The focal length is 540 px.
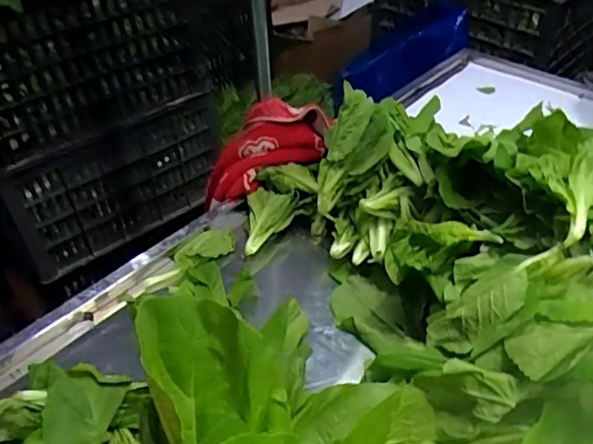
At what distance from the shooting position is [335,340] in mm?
585

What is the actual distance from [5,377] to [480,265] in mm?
478

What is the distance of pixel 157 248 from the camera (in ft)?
2.126

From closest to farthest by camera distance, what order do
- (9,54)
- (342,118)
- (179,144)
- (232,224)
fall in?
(342,118), (232,224), (9,54), (179,144)

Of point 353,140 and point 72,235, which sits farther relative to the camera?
point 72,235

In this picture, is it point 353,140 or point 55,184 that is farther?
point 55,184

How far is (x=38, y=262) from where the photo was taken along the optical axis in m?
1.142

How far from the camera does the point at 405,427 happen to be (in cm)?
27.4

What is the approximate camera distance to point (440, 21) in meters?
1.298

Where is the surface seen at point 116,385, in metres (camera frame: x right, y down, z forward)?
(-0.155, 0.141, 0.465)

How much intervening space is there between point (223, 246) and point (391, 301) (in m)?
0.215

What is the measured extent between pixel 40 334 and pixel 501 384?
444 mm

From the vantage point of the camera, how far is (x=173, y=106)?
1.205 m

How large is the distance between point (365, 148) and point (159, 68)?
65.3 centimetres

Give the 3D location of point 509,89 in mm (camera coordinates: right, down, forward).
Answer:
(389, -241, 983)

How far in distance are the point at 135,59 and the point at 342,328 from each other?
731 mm

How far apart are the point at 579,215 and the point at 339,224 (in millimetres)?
264

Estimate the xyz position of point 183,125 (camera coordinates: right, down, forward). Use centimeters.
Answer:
(-27.8, -23.8, 133.2)

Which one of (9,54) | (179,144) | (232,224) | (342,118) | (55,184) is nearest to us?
(342,118)

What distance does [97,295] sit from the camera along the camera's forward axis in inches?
23.66

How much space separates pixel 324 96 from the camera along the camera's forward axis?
171.5 cm

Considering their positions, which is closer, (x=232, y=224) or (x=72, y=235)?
(x=232, y=224)

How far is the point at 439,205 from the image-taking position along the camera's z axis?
608 mm
